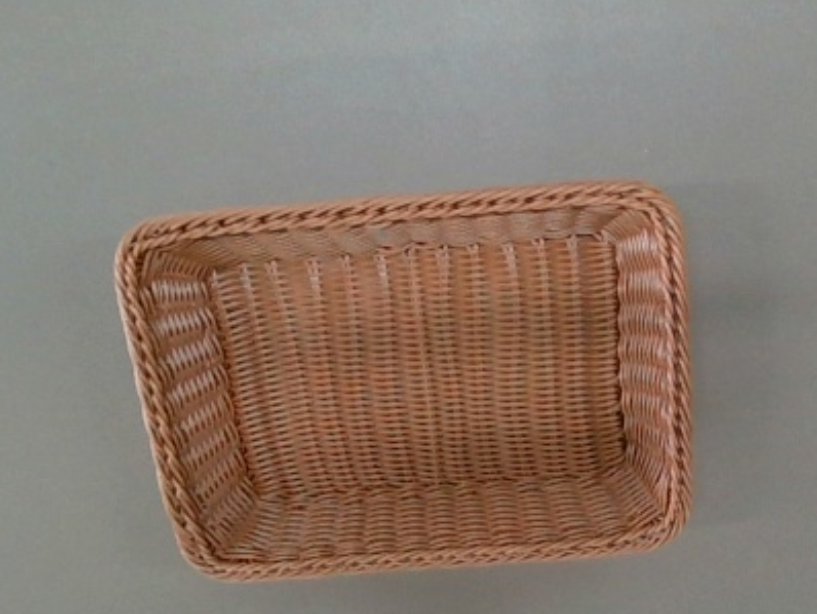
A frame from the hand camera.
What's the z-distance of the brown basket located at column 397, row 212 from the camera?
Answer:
46.8 centimeters
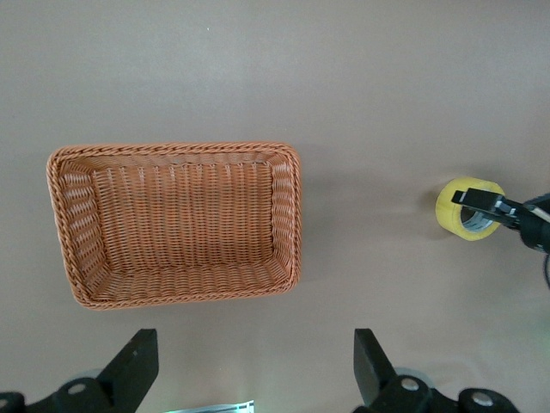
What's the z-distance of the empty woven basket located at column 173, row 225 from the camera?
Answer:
53.8 centimeters
